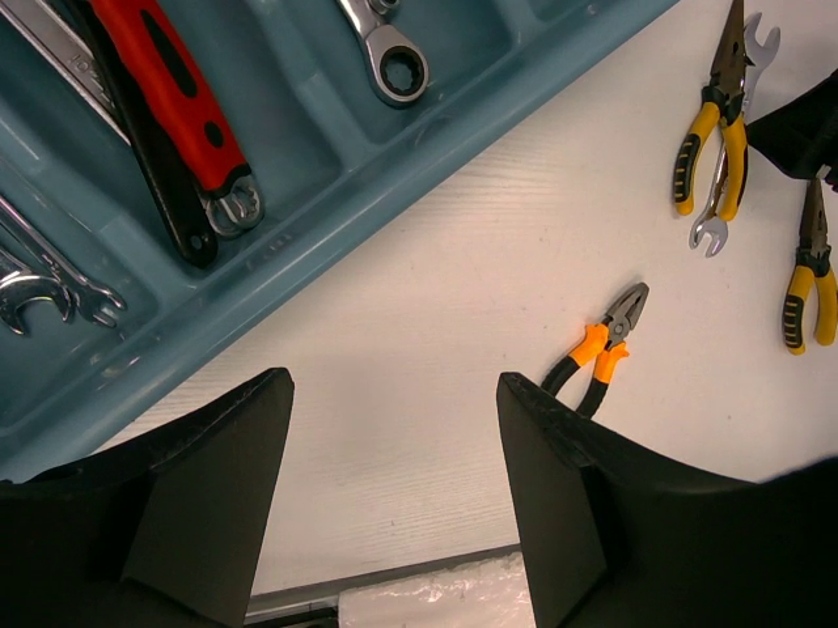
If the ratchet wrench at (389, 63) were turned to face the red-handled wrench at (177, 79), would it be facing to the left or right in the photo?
left
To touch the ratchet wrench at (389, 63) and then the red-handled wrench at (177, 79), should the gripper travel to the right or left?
left
